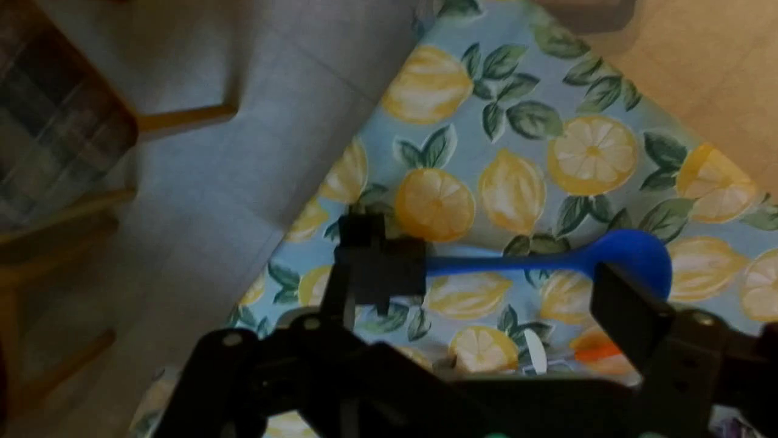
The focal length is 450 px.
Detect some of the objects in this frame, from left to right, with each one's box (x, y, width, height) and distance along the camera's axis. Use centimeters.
wooden chair: [0, 0, 237, 424]; 75.7 cm
lemon print tablecloth: [229, 0, 549, 384]; 40.2 cm
blue spoon: [427, 229, 245, 72]; 39.5 cm

